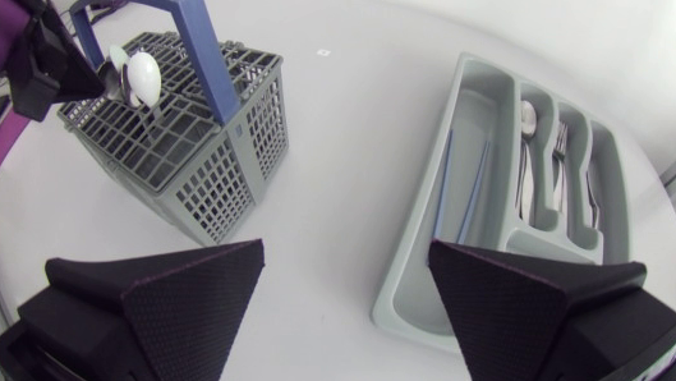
How far does the camera sit from the point at (329, 69)?

0.397 m

Of the two, the point at (231, 252) and the point at (488, 76), which one is farther back?

The point at (488, 76)

Work out how far the point at (536, 196) is from the camera's viewpoint.

0.283 m

Are the camera and the point at (137, 255) separated by more than 0.1 m? Answer yes or no.

Yes

From where this photo was taken, how far away is the point at (326, 41)?

0.440 m

Any idea how far the point at (329, 69) is from the point at (354, 235)?

0.254 m

What's the z-distance of the point at (354, 235) from the camera?

0.269 m

What distance separates the point at (536, 196) from the point at (488, 76)?

0.180 m

